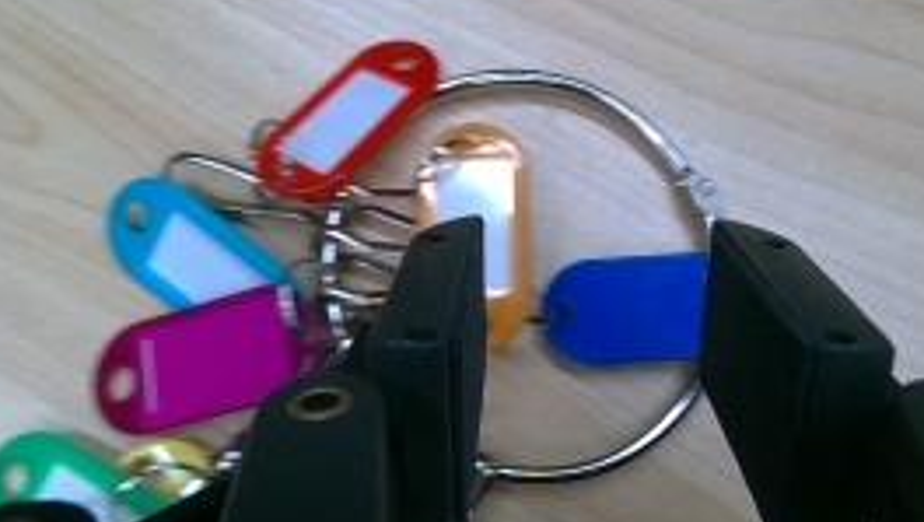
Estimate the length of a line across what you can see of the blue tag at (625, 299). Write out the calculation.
True size ≈ 2.1 cm
Opposite edges: (623, 260), (629, 362)
Size in pixels = √((629 − 623)² + (362 − 260)²) = 102 px
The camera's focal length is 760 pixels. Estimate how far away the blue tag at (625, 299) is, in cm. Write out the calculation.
Depth = focal length × true size / size in pixels = 760 × 2.1 / 102 = 15.6 cm
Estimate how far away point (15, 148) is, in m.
0.158
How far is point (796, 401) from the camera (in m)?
0.076
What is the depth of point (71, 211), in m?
0.156
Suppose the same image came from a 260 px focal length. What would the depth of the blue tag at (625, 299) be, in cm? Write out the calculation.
Depth = focal length × true size / size in pixels = 260 × 2.1 / 102 = 5.4 cm
